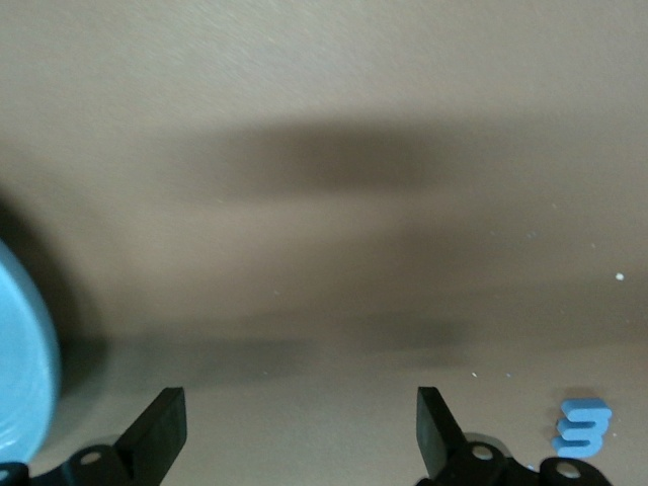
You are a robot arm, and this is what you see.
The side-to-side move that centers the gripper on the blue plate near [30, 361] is 131 millimetres to the left.
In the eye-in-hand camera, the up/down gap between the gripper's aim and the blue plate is 6 millimetres up.
